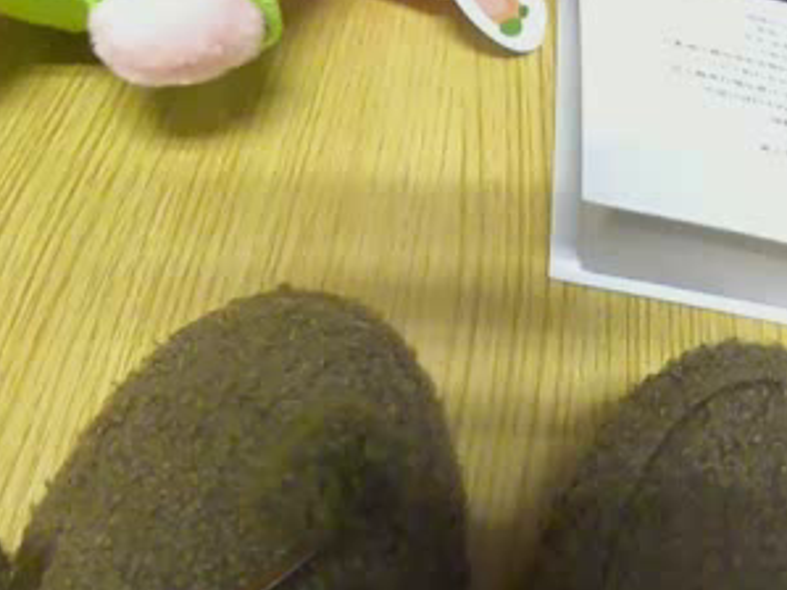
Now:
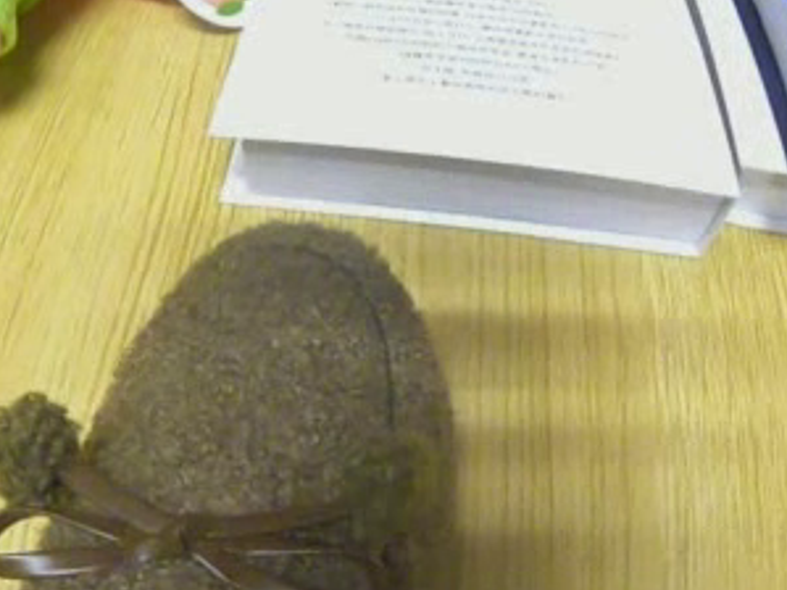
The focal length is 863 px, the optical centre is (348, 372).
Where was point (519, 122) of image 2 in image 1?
out of view
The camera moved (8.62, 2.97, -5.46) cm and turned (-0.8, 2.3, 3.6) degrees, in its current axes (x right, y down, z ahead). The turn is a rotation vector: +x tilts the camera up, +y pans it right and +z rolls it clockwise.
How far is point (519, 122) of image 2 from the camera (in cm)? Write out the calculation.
Match in image 1: out of view, so can't triangulate
Estimated depth ≈ 26.0 cm
